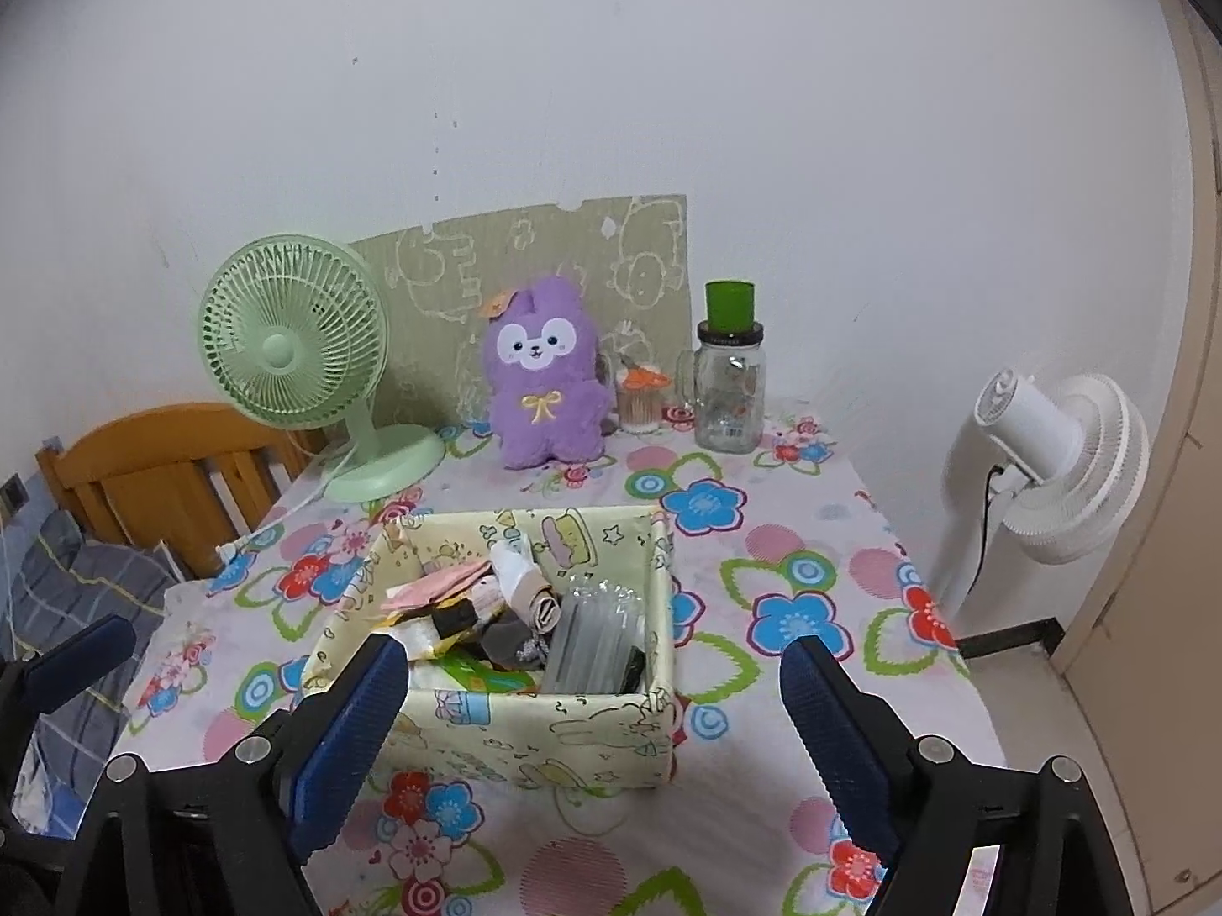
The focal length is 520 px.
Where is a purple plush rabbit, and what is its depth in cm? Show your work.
Pixel: (547, 408)
Edges: (488, 379), (595, 365)
Size in the image = √((595 − 488)² + (379 − 365)²) = 108 px
Real size ≈ 12.5 cm
Distance = focal length × real size ÷ size in the image = 520 × 12.5 ÷ 108 = 60.2 cm
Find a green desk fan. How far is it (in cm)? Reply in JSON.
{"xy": [291, 313], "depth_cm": 40.7}
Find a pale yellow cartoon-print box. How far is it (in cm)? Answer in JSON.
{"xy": [589, 742], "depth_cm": 23.3}
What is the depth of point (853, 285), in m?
0.58
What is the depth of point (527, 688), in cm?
29.7
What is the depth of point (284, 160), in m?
0.49
